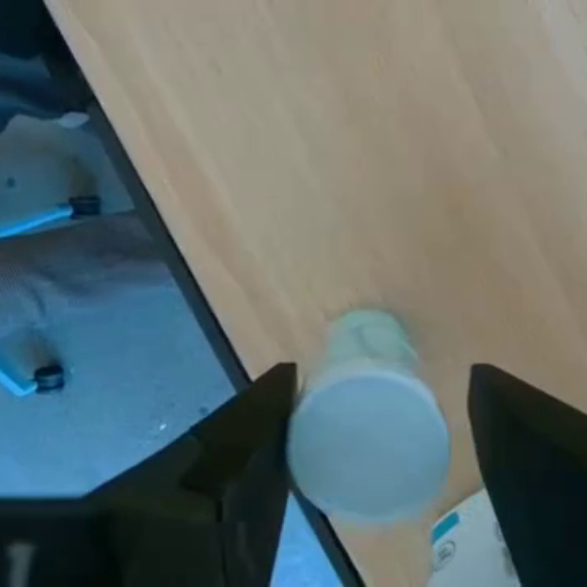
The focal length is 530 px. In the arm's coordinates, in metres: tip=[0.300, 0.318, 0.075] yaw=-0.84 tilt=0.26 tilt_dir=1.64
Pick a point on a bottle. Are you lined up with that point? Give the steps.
Bottle: at (367, 432)
Where the gripper would land: (395, 383)
Offset right in the image ≈ -0.001 m
Offset up in the image ≈ 0.000 m
Image right, in the arm's axes = (cos(yaw), sin(yaw)) = (cos(-0.84), sin(-0.84)) = (0.667, -0.745)
Image up, in the arm's axes = (-sin(yaw), cos(yaw)) = (0.745, 0.667)
Move = offset right · image right + offset up · image up = -0.001 · (0.667, -0.745) + 0.000 · (0.745, 0.667) = (-0.001, 0.001) m
Target = tip + move = (0.300, 0.318) + (-0.001, 0.001) = (0.299, 0.319) m
Distance to move = √((-0.001)² + 0.001²) = 0.001 m
Lined up (within 0.02 m)? 0.001 < 0.02, so yes
